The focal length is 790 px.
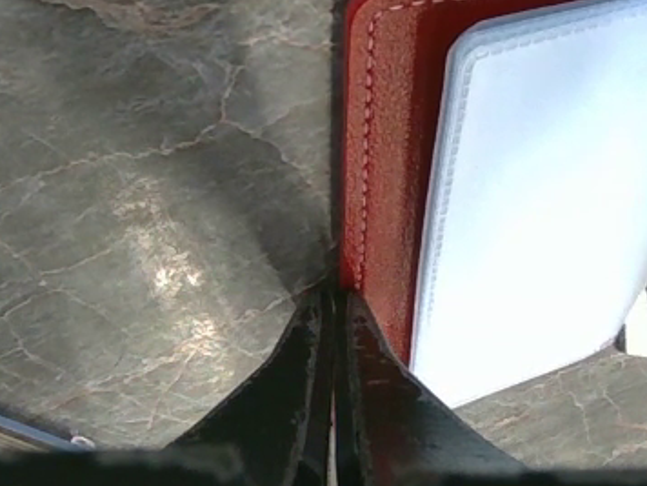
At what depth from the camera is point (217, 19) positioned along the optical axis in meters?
0.101

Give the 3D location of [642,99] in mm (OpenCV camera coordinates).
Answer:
(50, -22, 120)

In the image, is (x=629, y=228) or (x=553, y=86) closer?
(x=553, y=86)

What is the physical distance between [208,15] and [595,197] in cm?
7.3

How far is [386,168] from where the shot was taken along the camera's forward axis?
0.408 feet

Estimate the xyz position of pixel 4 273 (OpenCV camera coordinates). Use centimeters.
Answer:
(-5.0, 0.5, 12.6)

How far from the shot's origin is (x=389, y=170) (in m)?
0.125

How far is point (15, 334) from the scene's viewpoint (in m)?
0.137

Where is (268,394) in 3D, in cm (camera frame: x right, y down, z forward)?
(-0.7, 1.8, 9.6)

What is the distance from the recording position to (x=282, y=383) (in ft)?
0.326

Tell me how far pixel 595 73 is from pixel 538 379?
0.101m

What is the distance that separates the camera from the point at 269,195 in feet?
0.416

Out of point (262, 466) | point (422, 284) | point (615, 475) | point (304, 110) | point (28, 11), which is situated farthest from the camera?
point (422, 284)

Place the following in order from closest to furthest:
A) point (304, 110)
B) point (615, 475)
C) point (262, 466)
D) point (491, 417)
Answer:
point (615, 475)
point (262, 466)
point (304, 110)
point (491, 417)

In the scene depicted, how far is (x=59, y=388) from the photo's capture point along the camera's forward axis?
151mm

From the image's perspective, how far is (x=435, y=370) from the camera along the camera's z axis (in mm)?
161

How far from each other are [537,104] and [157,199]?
5.9 cm

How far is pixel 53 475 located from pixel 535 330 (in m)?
0.138

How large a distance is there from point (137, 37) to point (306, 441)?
5.5 centimetres

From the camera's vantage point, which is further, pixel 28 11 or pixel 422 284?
pixel 422 284

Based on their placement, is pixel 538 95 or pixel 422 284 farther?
pixel 422 284

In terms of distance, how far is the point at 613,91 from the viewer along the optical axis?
117 millimetres
